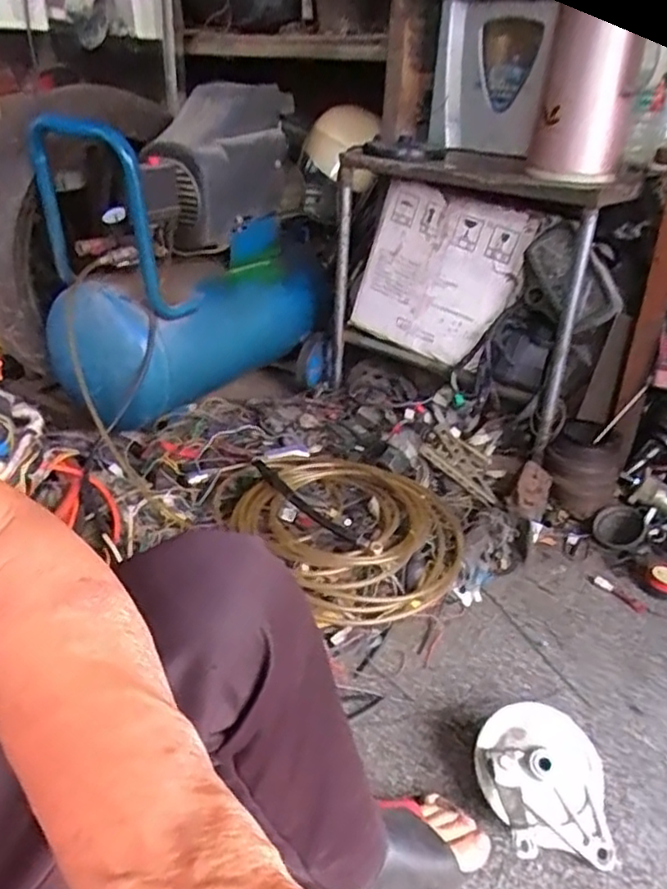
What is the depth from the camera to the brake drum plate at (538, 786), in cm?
69.6
